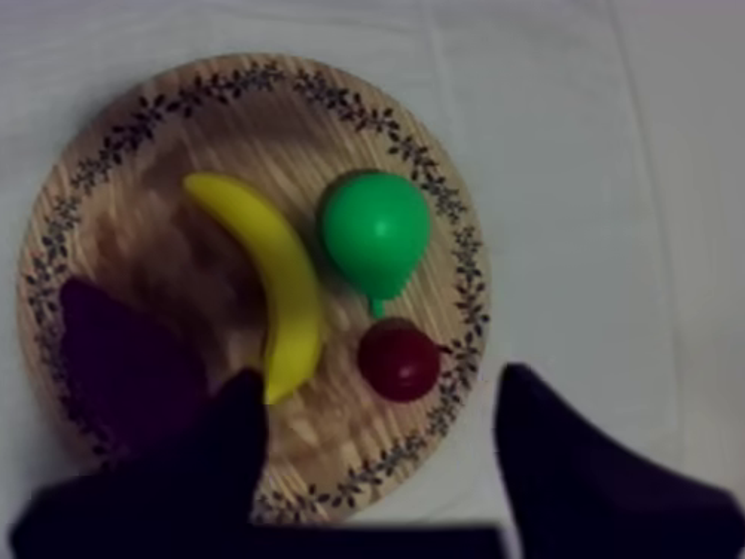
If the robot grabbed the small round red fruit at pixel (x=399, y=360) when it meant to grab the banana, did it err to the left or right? right
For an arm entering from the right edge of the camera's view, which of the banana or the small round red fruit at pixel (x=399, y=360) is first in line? the small round red fruit
